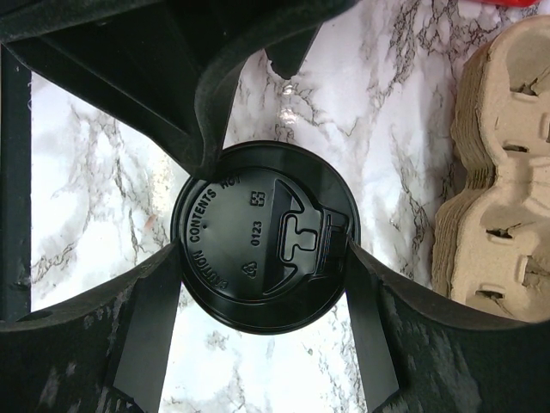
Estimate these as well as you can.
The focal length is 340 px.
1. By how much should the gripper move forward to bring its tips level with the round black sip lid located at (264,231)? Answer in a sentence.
Along the tool axis, the round black sip lid located at (264,231) sits beyond the tool tip by 0.6 centimetres.
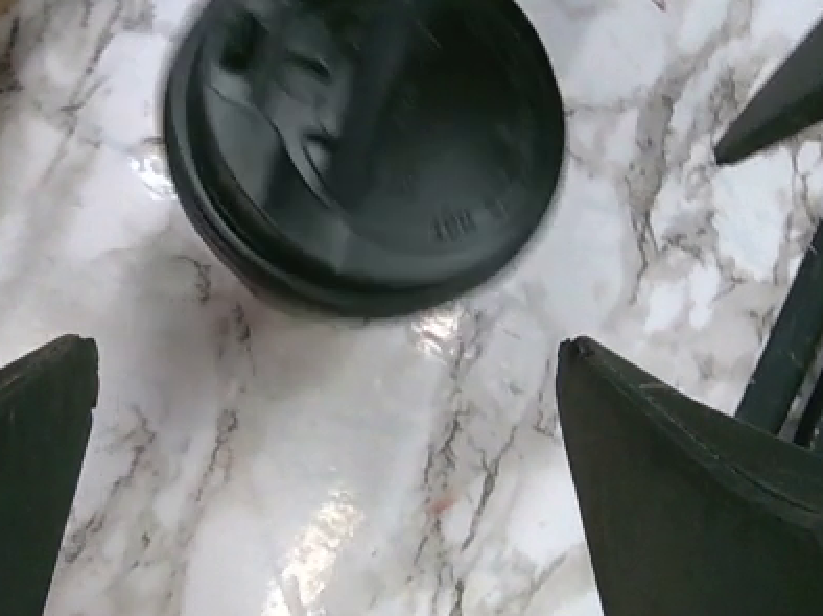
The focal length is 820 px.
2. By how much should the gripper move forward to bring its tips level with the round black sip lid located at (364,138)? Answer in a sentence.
Along the tool axis, the round black sip lid located at (364,138) sits beyond the tool tip by 4.4 centimetres.
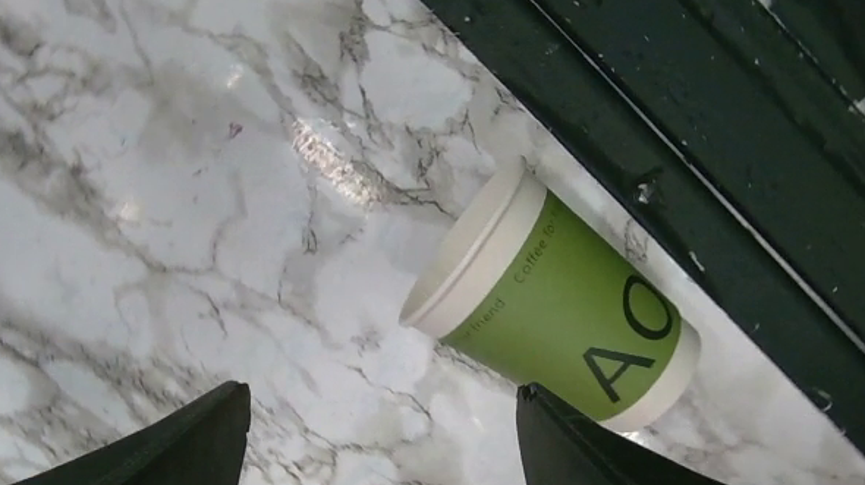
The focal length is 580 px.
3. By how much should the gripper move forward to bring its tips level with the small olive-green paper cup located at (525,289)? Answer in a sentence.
Along the tool axis, the small olive-green paper cup located at (525,289) sits beyond the tool tip by 6.7 centimetres.
